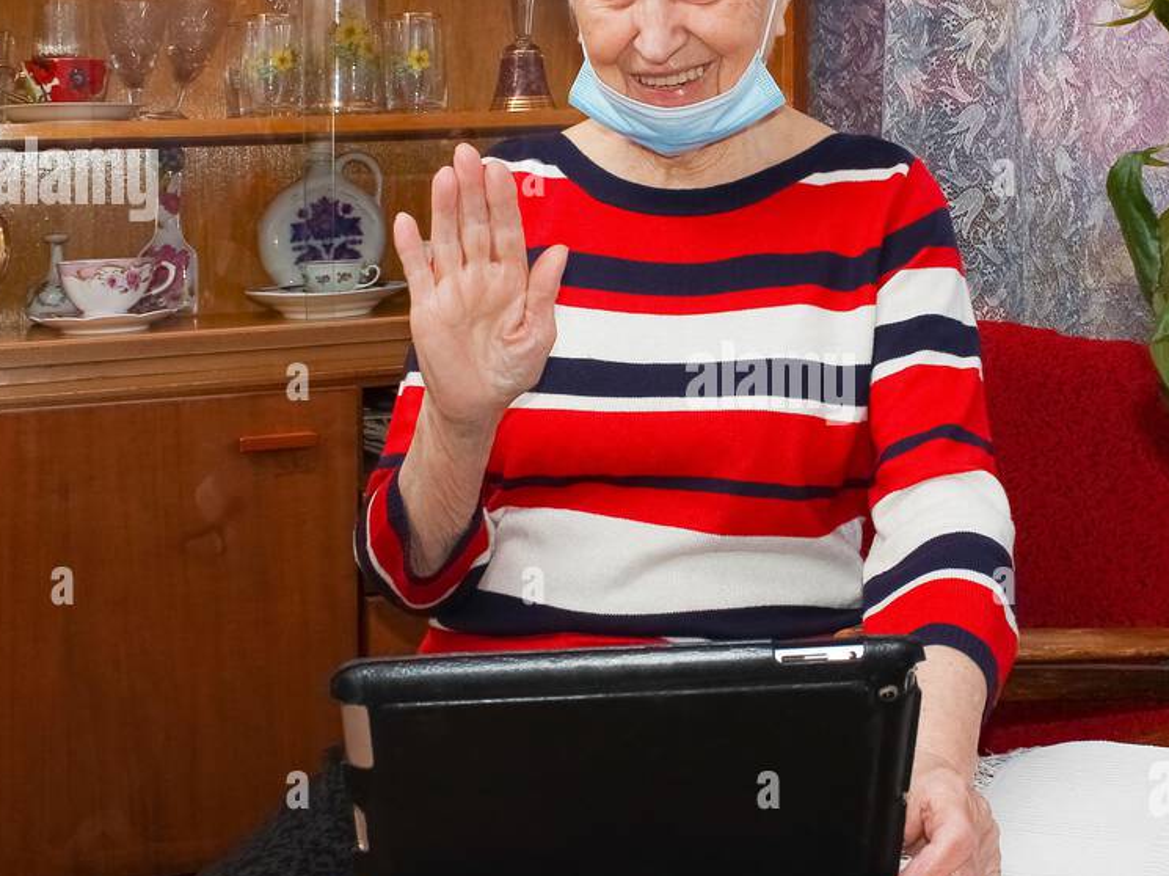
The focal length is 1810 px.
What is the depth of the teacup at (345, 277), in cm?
252.1
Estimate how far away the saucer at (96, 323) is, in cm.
235.2
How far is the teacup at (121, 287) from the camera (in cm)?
236.9
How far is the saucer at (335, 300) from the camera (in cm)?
249.6
